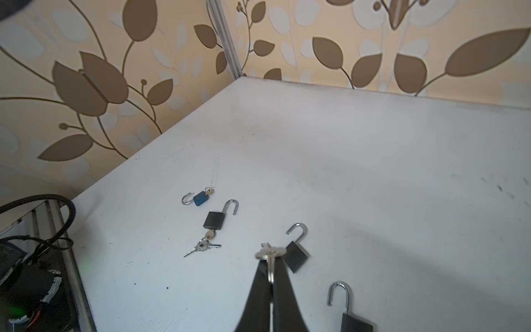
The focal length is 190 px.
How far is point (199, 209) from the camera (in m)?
0.378
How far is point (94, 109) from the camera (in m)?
0.531
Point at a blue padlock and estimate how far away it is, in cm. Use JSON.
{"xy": [200, 198], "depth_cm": 38.3}
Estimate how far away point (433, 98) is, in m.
0.455
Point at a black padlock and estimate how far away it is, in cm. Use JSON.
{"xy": [351, 321], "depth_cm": 20.9}
